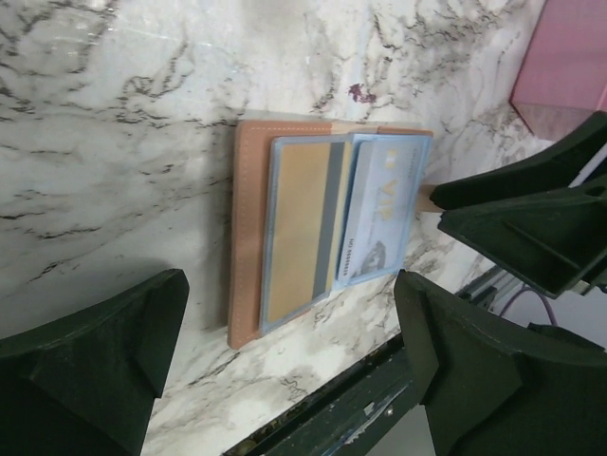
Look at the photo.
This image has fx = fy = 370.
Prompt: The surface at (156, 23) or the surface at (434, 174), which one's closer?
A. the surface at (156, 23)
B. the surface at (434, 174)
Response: A. the surface at (156, 23)

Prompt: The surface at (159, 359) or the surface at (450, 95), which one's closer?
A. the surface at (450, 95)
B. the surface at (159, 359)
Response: B. the surface at (159, 359)

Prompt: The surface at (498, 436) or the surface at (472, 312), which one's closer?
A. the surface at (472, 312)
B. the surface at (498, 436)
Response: B. the surface at (498, 436)

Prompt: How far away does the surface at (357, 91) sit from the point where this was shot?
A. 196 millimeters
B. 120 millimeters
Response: A. 196 millimeters

